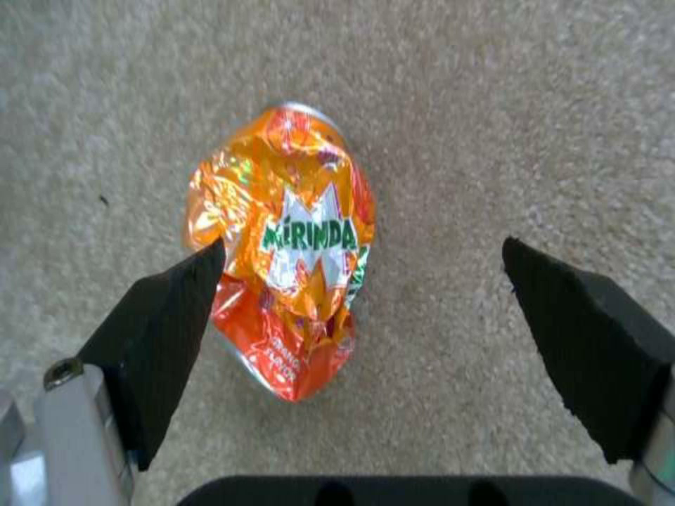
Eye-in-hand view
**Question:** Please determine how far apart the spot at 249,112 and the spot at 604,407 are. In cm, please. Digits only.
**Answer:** 19.6

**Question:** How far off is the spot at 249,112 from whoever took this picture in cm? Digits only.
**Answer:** 20.8

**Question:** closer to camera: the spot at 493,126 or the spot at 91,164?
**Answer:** spot at 493,126

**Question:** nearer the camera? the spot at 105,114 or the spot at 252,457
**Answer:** spot at 252,457

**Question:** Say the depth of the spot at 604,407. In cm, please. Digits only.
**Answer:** 8.1

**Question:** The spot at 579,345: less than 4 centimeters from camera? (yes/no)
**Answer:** no

